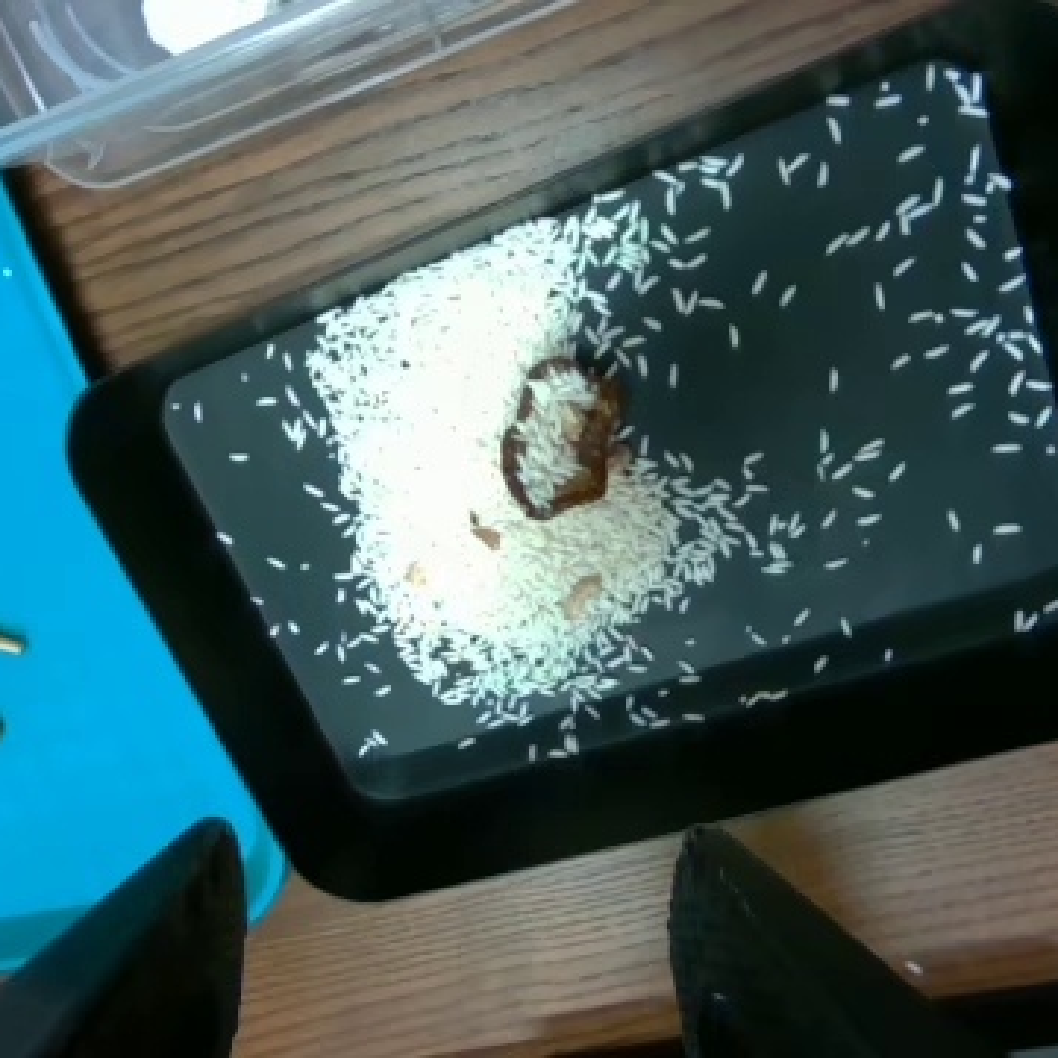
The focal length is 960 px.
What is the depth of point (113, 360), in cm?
30.1
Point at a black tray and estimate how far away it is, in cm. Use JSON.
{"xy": [412, 818], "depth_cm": 33.6}
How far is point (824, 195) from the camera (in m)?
0.251
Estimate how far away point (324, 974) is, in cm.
38.3
